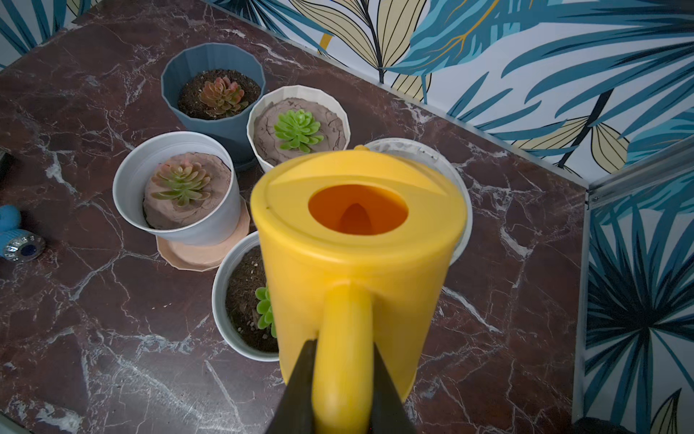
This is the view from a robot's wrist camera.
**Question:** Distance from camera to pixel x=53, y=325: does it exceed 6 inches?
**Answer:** yes

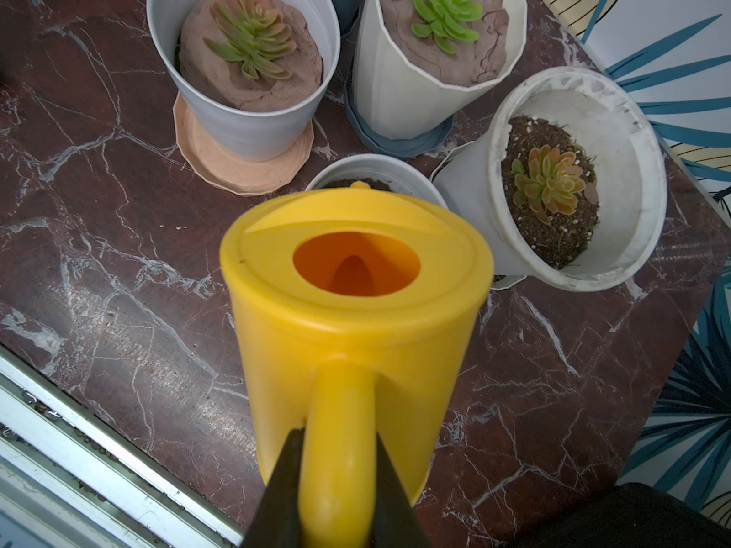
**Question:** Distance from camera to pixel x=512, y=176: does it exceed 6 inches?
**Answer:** yes

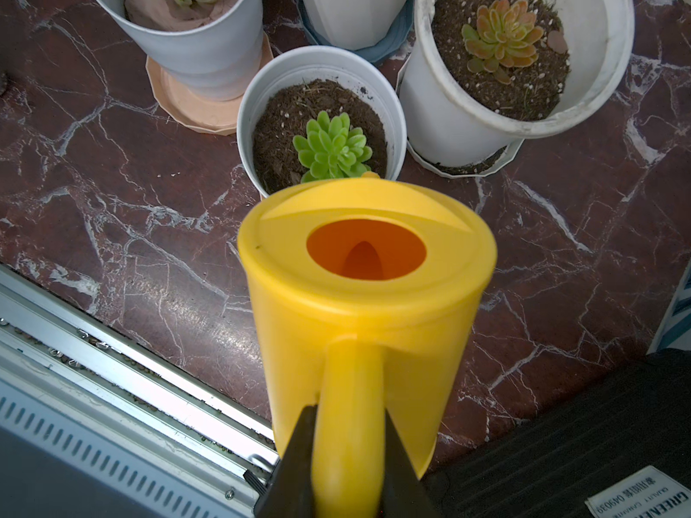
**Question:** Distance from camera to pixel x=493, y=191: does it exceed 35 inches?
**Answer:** no

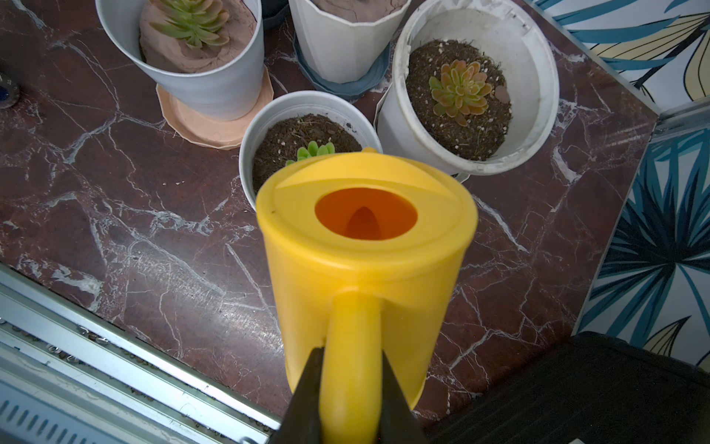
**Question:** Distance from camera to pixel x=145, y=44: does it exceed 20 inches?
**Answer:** no

